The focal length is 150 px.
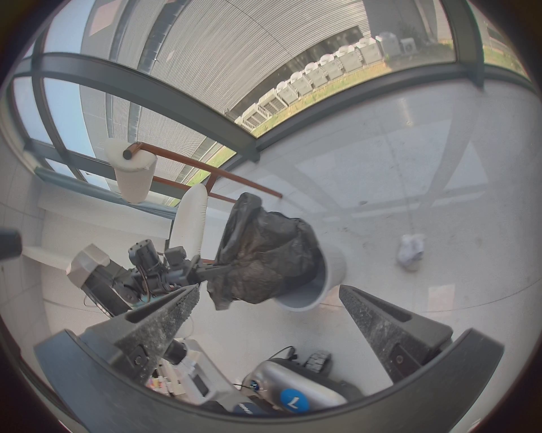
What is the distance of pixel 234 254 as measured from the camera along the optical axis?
0.996 feet

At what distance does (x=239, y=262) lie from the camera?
312 millimetres

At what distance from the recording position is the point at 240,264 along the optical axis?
0.313m
